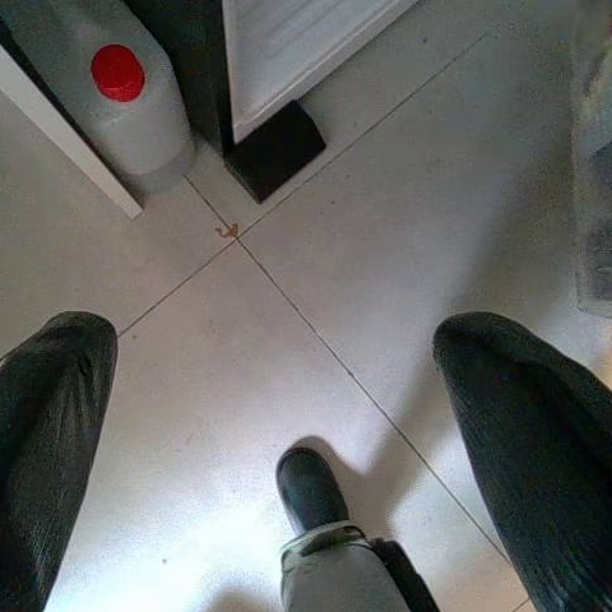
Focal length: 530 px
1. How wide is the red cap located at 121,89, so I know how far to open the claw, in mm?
~43 millimeters.
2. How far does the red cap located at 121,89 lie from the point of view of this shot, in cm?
~44.9 centimeters.
